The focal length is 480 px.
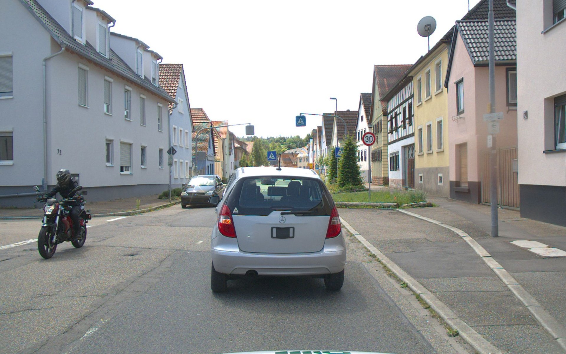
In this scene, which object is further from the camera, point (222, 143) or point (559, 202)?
point (222, 143)

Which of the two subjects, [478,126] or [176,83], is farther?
[176,83]

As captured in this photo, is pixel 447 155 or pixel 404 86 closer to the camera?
pixel 447 155

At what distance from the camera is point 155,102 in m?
32.6

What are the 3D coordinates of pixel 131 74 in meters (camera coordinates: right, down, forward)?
(-9.31, -5.68, 28.41)

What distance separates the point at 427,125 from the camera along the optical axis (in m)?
27.1

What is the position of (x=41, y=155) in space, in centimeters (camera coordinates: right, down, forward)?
(-1014, -73, 1959)

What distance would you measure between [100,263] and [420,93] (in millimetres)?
24672

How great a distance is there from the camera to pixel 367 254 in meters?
9.24

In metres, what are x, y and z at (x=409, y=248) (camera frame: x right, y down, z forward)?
(2.42, 1.42, 9.47)

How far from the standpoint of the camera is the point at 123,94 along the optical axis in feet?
88.2

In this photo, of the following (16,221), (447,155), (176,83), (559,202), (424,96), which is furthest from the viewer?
(176,83)

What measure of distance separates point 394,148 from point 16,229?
29072 millimetres

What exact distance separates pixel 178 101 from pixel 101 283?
3380 cm

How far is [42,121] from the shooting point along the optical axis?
19604 millimetres

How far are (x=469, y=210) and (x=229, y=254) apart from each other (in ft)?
38.7

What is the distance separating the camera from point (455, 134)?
2138 centimetres

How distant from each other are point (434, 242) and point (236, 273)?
560cm

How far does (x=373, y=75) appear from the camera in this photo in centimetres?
4831

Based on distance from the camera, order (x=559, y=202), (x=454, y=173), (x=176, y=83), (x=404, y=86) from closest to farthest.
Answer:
1. (x=559, y=202)
2. (x=454, y=173)
3. (x=404, y=86)
4. (x=176, y=83)

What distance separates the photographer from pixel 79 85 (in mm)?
21785

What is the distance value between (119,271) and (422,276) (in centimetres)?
458

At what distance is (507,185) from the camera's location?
52.2 ft
